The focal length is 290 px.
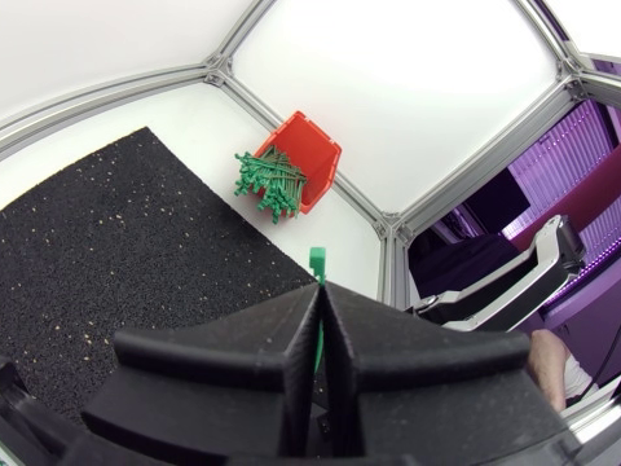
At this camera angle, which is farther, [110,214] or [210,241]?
[210,241]

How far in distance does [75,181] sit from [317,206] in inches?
20.92

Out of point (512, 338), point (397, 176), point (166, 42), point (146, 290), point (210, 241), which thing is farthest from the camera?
point (397, 176)

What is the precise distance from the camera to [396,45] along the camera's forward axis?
593 millimetres

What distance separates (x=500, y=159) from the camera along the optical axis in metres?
0.660

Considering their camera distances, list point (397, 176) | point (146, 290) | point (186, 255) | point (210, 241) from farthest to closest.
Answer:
point (397, 176) → point (210, 241) → point (186, 255) → point (146, 290)

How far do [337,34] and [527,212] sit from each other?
2.647m

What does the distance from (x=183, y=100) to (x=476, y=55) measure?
0.725 m

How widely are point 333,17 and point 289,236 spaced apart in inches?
21.59

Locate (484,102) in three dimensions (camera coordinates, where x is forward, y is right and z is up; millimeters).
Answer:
(613, 454, 333)

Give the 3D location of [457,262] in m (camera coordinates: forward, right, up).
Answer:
(1.032, 0.565, -0.120)

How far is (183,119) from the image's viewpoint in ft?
1.785

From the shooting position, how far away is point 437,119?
26.57 inches

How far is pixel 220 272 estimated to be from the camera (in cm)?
40.2

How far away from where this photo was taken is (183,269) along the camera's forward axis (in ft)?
1.186

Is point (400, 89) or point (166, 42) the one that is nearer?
point (166, 42)

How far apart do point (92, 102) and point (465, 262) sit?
3.957 feet

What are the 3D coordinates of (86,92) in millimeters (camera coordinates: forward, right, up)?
(340, -379, 223)

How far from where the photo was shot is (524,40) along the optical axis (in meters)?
0.479

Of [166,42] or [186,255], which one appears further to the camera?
[166,42]

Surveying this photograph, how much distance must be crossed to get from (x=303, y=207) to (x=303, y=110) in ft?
1.160

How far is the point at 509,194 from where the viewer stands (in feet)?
5.492

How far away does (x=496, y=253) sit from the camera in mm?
955
